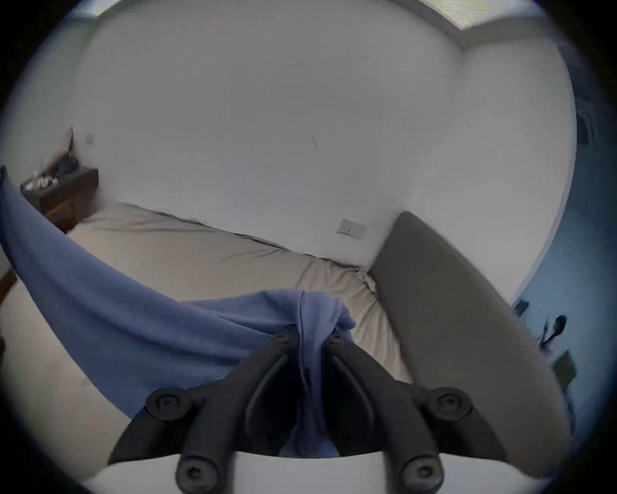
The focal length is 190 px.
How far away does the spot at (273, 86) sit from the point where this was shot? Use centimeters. 72.5
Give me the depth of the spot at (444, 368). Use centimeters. 48.2
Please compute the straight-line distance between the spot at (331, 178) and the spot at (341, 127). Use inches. 11.4
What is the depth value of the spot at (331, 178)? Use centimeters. 98.9
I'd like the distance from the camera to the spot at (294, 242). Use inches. 46.4
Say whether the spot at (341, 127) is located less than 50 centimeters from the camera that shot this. No.
